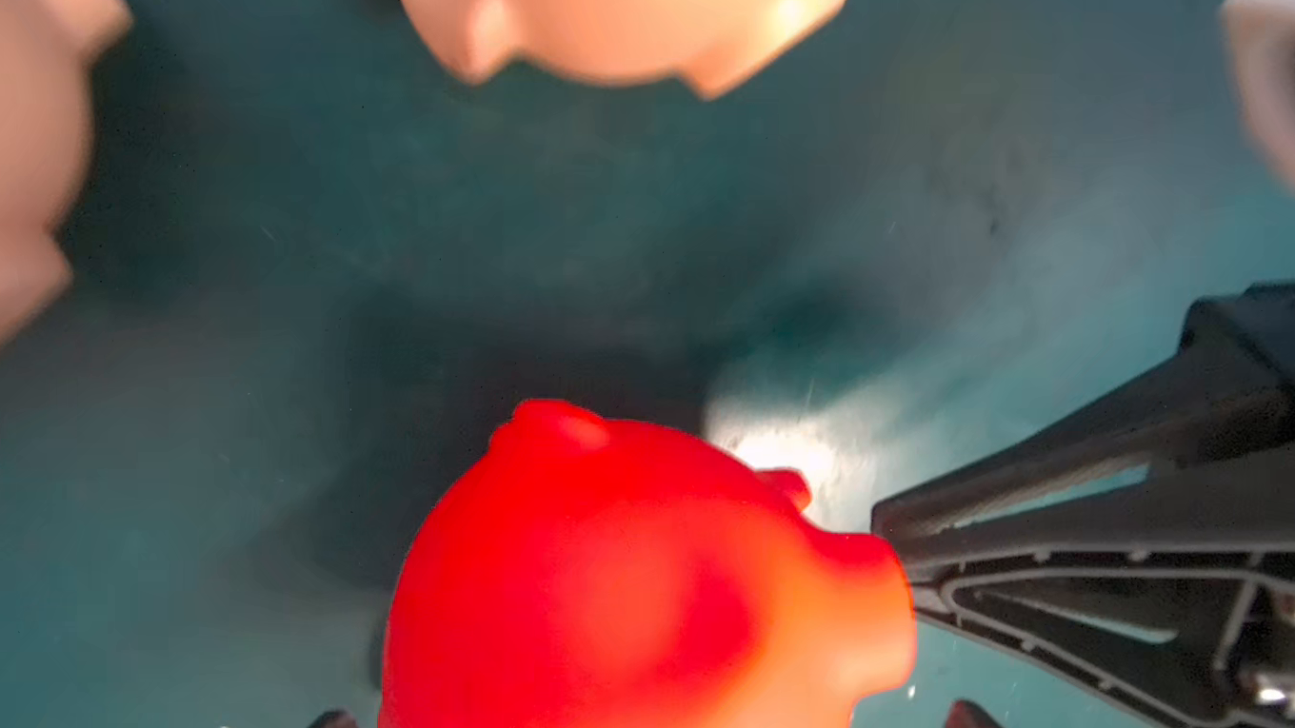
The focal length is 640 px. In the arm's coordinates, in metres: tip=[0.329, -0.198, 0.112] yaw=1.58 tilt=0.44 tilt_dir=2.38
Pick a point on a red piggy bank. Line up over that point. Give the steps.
Red piggy bank: pixel (630, 627)
Where the gripper would land: (640, 678)
Offset right in the picture ≈ 0.000 m
Offset up in the picture ≈ 0.004 m
Picture right, in the arm's axes = (cos(yaw), sin(yaw)) = (cos(1.58), sin(1.58)) = (-0.009, 1.000)
Picture up, in the arm's axes = (-sin(yaw), cos(yaw)) = (-1.000, -0.009)
Move = offset right · picture right + offset up · picture up = 0.000 · (-0.009, 1.000) + 0.004 · (-1.000, -0.009) = (-0.004, 0.000) m
New position = tip + move = (0.329, -0.198) + (-0.004, 0.000) = (0.325, -0.198) m
Length of the move = √((-0.004)² + 0.000²) = 0.004 m
Lined up to begin with (within 0.02 m)? 0.004 < 0.02, so yes
